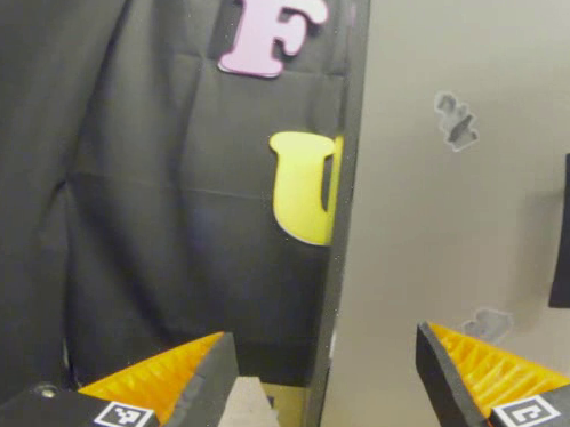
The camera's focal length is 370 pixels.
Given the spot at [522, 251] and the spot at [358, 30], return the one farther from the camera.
spot at [358, 30]
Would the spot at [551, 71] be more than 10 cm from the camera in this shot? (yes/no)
yes
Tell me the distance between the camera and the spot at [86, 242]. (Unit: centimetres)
83.9
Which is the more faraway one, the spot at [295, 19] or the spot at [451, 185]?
spot at [295, 19]
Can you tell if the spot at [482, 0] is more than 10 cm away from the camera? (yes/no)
yes
